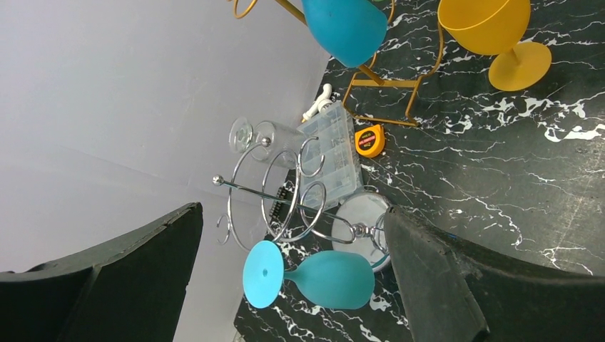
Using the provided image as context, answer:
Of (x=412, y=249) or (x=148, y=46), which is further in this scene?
(x=148, y=46)

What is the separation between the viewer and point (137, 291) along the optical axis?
0.089 meters

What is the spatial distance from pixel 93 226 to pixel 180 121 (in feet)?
0.821

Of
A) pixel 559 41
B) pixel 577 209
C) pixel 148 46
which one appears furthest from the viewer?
pixel 148 46

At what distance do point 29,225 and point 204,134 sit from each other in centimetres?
32.9

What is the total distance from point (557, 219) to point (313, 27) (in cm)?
37.8

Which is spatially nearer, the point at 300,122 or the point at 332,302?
the point at 332,302

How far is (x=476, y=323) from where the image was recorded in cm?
7.3

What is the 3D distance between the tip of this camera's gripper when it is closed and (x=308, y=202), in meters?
0.492

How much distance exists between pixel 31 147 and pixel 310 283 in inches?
19.00

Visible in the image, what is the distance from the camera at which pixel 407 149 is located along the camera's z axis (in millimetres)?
538

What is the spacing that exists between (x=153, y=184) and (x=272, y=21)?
1.409 ft

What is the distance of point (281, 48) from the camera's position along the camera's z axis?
2.295 ft

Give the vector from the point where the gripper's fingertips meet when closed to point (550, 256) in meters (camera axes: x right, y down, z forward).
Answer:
(0.301, 0.080, 0.209)

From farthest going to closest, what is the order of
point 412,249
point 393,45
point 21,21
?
point 393,45
point 21,21
point 412,249

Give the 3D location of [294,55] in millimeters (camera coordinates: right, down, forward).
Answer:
(-6, -277, 721)

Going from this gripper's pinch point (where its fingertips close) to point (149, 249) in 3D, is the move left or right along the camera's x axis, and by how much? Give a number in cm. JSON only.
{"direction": "left", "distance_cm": 4.4}

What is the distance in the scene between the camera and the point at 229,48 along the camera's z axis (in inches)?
24.84

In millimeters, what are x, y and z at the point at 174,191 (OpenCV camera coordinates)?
(-248, 35, 624)

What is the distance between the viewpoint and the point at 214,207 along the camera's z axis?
68.2cm

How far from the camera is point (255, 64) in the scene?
67.0 centimetres

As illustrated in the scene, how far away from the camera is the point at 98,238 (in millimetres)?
563

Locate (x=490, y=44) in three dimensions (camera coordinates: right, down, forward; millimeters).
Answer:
(226, -151, 356)

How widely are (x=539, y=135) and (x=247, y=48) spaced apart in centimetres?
53.8

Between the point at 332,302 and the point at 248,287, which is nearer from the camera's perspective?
the point at 248,287

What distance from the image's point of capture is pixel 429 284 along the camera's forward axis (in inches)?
3.92

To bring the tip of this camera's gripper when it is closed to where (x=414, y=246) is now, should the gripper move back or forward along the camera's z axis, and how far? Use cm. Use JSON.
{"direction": "back", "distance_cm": 3.7}
